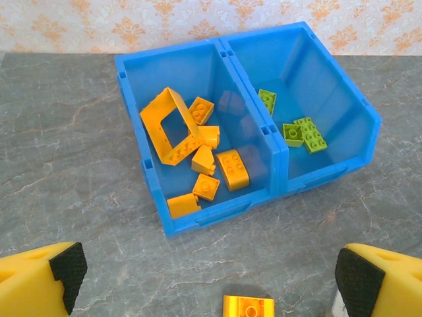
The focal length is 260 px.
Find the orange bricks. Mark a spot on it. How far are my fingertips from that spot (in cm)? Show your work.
Where the fingertips would meet: pixel (211, 255), depth ≈ 9.4 cm
Orange bricks: pixel (230, 168), depth ≈ 38.5 cm
Forward = object depth − fingertip depth = 38.5 − 9.4 = 29.1 cm
Right of the fingertips ≈ 3.2 cm
Down from the fingertips ≈ -2.0 cm
Straight-line distance = √(forward² + right² + down²) = √(29.1² + 3.2² + (-2.0)²) = 29.3 cm
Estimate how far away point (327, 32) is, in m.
0.511
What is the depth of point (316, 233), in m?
0.373
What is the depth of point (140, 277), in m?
0.329
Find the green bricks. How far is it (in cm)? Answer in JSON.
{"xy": [310, 135], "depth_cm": 43.2}
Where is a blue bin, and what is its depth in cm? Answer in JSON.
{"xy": [217, 40], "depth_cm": 37.7}
